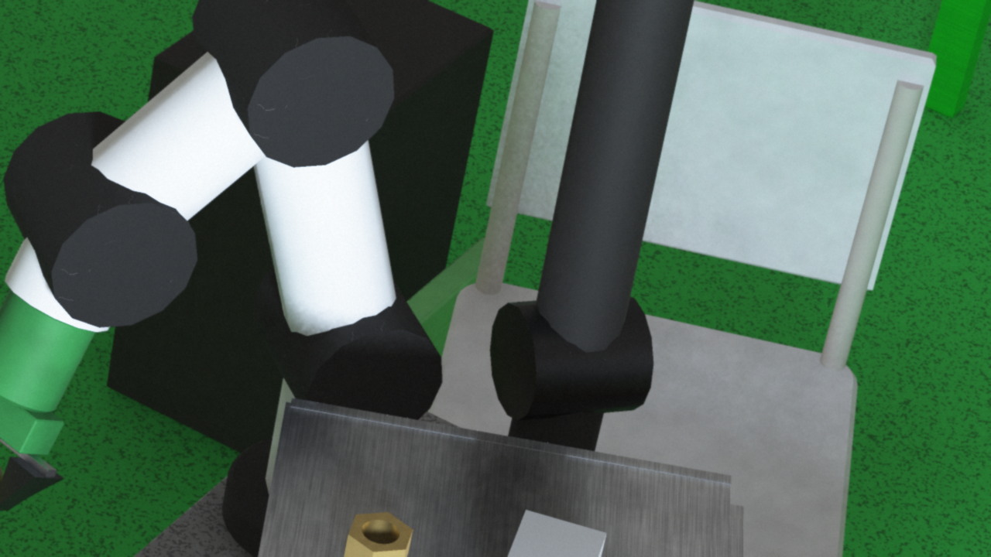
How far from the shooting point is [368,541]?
8.000ft

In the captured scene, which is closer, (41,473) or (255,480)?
(41,473)

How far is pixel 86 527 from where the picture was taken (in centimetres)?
435.7

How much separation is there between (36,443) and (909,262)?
2.55m

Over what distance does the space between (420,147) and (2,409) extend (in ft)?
5.71

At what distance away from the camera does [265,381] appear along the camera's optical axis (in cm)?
444.7

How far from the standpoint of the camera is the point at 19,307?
2.72 meters

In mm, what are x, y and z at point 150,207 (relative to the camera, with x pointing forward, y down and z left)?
(2666, -50, 243)

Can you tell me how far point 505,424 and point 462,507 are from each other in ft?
4.47

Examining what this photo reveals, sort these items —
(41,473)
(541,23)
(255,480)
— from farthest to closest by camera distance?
(541,23)
(255,480)
(41,473)

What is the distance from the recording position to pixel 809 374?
4.05 meters

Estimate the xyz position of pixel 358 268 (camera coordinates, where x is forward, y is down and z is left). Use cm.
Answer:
(274.7, -0.7, 9.9)

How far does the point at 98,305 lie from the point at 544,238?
2.34 metres

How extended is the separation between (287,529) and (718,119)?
154.1 centimetres

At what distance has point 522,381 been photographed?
2.80 m

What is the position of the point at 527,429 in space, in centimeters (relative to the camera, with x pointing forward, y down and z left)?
(284.2, 11.4, -2.4)

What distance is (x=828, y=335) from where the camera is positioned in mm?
4049

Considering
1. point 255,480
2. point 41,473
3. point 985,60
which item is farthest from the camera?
point 985,60

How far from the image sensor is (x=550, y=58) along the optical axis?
3913 millimetres

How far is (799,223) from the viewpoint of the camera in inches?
156.83

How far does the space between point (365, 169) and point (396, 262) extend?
1821 mm
